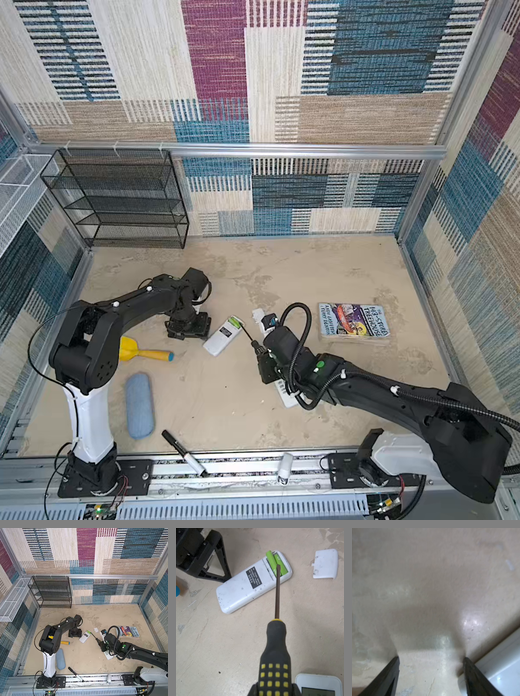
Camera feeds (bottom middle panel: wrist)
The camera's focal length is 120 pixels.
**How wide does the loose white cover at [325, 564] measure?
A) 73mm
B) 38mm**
B

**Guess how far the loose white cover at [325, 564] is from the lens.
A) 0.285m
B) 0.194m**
B

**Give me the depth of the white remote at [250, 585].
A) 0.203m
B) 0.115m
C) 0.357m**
A

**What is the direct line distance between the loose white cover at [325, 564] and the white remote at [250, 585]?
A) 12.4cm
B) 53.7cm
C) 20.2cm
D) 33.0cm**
A

